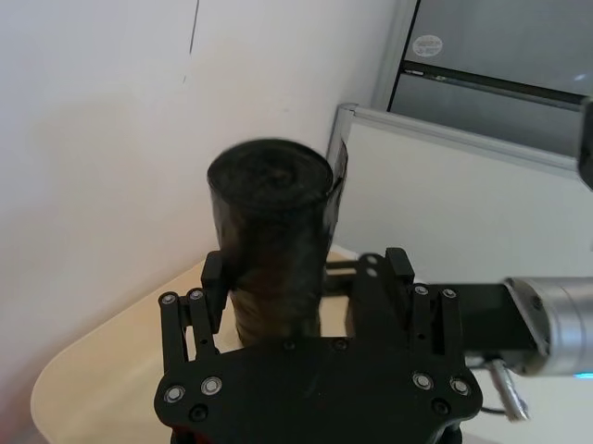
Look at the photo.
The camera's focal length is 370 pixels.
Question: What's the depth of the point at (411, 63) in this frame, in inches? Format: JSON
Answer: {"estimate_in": 33.8}

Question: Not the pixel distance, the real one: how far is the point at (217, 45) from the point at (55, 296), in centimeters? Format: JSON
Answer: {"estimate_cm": 25.3}

